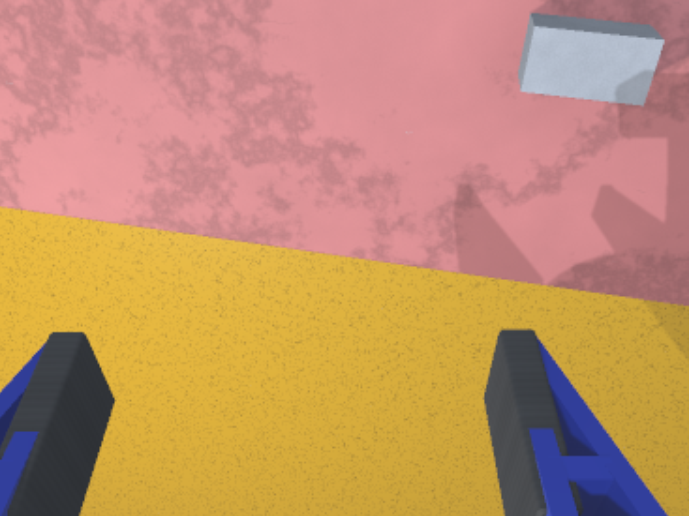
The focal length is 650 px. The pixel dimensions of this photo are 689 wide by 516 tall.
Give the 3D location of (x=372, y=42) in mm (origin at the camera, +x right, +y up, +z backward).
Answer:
(15, 116, -347)

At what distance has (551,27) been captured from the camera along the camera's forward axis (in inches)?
11.87

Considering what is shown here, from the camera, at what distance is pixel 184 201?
1.385 feet

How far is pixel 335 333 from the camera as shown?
4.212 ft

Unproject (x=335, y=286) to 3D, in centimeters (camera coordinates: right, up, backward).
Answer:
(-1.8, -5.3, -122.3)

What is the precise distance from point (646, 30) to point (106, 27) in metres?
0.286

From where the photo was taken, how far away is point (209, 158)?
15.83 inches

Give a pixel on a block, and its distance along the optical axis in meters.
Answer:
[588,59], 0.304 meters

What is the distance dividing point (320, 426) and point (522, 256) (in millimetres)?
1114

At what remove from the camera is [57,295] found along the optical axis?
4.460ft

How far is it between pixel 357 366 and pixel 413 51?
103.1cm

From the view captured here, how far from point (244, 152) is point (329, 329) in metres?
0.910

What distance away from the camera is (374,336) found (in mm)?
1272

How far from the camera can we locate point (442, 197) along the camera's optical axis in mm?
389

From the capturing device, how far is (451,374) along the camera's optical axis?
1289 mm
